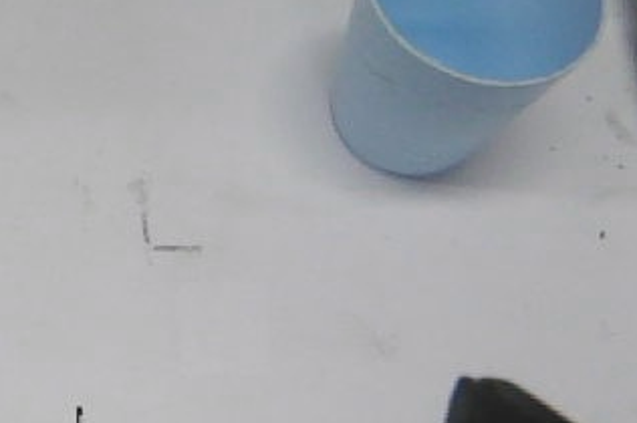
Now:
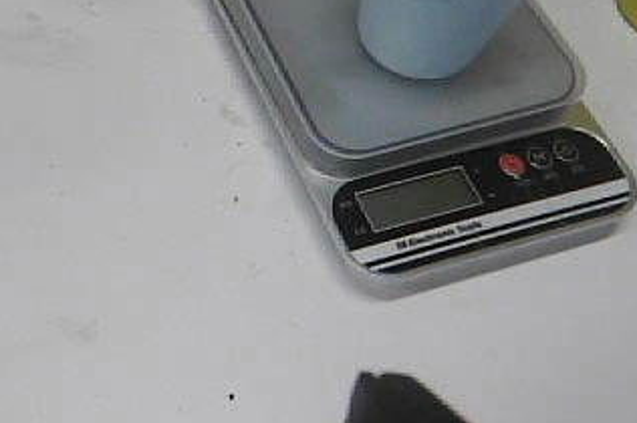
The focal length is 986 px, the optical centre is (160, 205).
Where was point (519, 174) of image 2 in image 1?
out of view
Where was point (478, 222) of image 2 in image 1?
out of view
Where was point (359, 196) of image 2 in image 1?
out of view
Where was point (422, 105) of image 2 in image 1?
out of view
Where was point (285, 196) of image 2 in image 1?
out of view
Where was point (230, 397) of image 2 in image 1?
out of view
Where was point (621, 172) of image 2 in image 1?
out of view
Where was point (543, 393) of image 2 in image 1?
out of view
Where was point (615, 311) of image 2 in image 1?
out of view
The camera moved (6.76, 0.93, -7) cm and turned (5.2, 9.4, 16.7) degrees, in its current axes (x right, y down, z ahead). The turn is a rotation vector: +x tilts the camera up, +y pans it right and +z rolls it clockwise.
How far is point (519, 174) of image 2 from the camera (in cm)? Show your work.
Match in image 1: out of view, so can't triangulate
Depth ≈ 44.8 cm
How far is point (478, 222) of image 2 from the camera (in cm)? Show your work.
Match in image 1: out of view, so can't triangulate
Depth ≈ 43.3 cm
